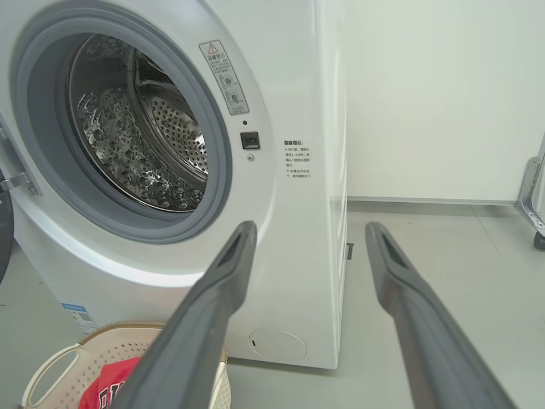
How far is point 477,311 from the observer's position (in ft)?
1.839

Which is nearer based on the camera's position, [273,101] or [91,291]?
[273,101]

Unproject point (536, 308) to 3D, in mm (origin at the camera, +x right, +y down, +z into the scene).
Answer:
(563, 223, 541)

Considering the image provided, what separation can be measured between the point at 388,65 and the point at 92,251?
29.99 inches

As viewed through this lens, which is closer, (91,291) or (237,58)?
(237,58)

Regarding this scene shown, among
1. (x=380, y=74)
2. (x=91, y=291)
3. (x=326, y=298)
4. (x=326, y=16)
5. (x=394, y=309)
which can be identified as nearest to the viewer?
(x=394, y=309)

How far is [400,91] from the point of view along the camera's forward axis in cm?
71.7

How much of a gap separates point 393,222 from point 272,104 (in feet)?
2.472

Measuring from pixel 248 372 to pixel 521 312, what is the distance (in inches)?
22.59

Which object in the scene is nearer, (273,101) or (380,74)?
(273,101)

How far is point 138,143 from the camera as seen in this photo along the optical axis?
0.685 metres

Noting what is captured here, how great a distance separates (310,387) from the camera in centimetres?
48.0

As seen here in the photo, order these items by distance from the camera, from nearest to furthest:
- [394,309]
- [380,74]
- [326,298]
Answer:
[394,309] < [326,298] < [380,74]

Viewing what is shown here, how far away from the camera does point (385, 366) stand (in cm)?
49.1

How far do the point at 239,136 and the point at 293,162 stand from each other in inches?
2.73

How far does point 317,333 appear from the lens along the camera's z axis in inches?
16.80

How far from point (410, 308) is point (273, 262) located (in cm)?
31.3

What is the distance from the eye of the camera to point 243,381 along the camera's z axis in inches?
19.99

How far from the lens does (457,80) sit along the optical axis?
65.9cm

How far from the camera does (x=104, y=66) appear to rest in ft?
1.804

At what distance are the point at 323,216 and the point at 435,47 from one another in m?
0.609

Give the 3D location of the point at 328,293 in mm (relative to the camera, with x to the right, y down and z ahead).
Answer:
(74, 119, 375)

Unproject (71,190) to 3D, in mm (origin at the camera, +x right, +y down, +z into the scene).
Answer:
(-291, -21, 428)
